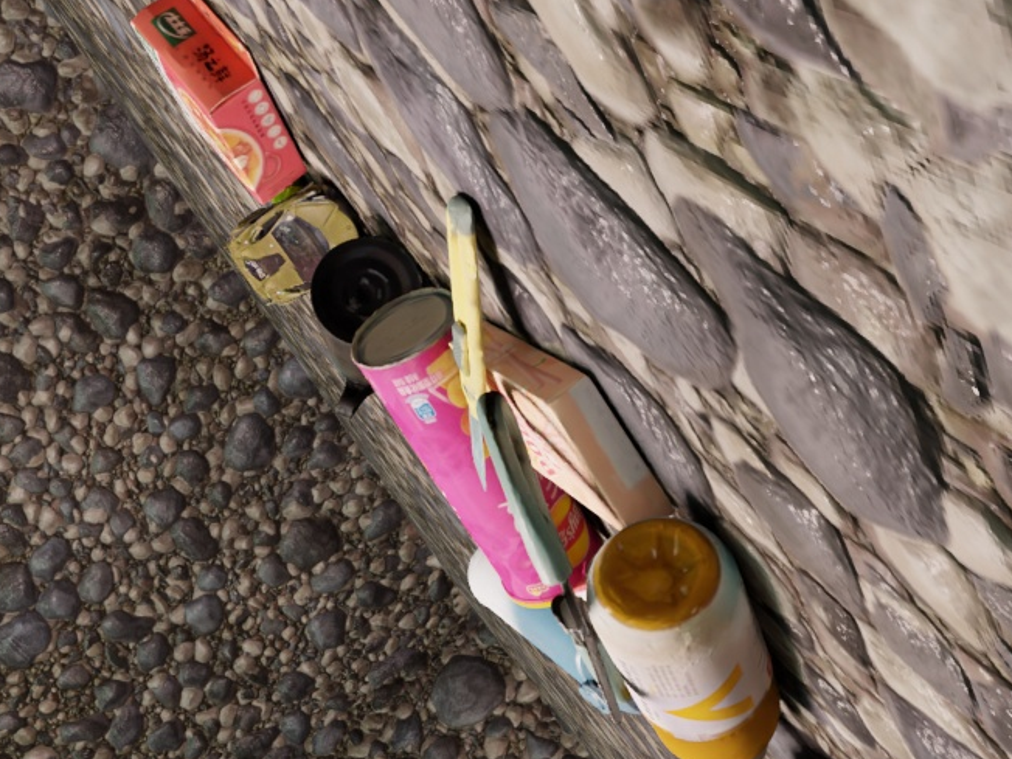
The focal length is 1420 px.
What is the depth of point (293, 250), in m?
0.974
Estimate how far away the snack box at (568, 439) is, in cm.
71.6
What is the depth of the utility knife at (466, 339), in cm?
69.5
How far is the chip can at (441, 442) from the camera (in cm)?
85.8
